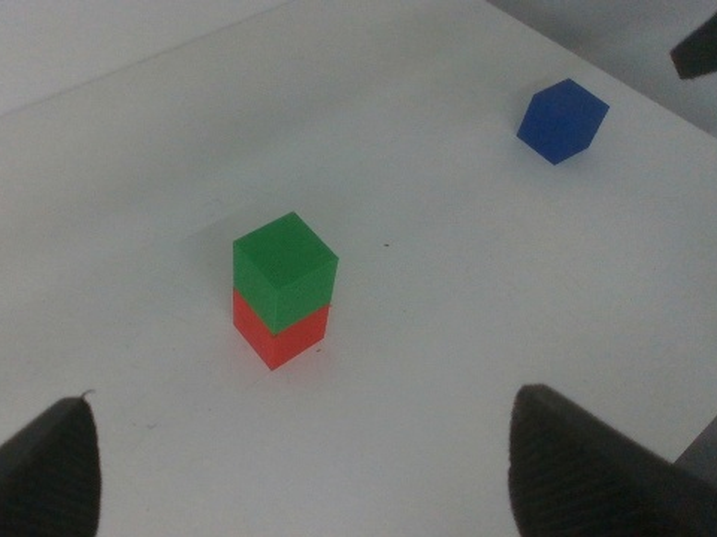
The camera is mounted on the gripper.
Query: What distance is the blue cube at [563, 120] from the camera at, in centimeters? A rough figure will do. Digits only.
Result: 61
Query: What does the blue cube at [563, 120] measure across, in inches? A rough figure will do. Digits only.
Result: 3
